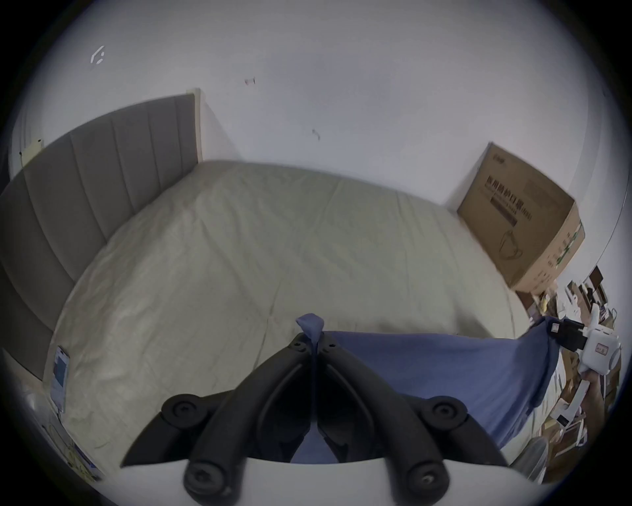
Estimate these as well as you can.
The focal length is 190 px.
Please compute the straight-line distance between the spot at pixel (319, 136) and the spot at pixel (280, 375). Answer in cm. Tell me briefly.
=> ~89.7 centimetres
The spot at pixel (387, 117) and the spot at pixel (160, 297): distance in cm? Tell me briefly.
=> Looks like 100.6 centimetres.
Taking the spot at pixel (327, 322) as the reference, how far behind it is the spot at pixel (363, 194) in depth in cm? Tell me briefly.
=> 40.6 centimetres, approximately.
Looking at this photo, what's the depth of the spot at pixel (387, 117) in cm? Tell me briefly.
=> 65.4 centimetres.
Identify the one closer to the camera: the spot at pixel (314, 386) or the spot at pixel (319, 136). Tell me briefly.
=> Looks like the spot at pixel (314, 386).
